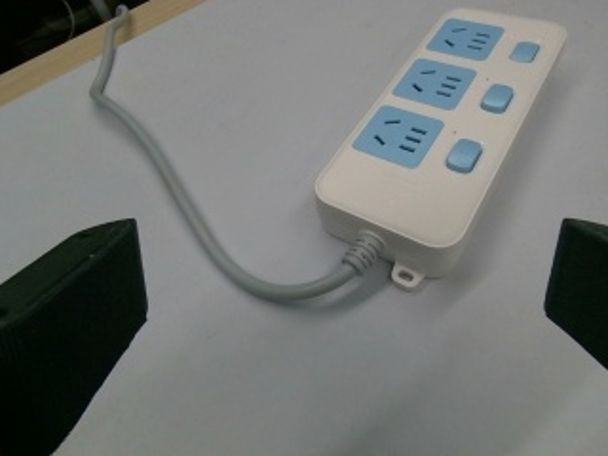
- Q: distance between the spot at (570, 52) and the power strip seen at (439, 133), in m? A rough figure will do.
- 0.13m
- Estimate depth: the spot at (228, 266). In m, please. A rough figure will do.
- 0.20m
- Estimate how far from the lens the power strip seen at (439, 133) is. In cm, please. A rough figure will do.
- 20cm
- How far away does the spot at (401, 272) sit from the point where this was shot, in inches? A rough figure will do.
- 7in
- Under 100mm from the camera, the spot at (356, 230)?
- No
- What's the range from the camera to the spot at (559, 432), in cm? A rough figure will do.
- 14cm
